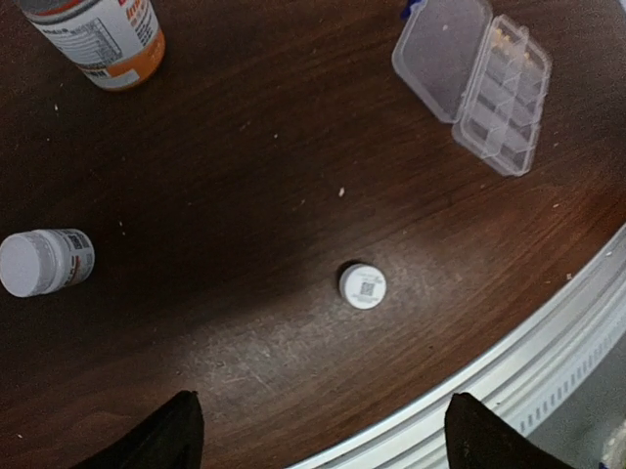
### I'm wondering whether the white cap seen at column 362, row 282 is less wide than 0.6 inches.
no

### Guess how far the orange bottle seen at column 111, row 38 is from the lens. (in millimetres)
Depth: 108 millimetres.

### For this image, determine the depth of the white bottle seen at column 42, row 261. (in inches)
Maybe 4.4 inches.

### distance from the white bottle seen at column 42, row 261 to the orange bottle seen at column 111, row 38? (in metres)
The distance is about 0.106 metres.

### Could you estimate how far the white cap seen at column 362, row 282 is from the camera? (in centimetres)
It's about 18.9 centimetres away.

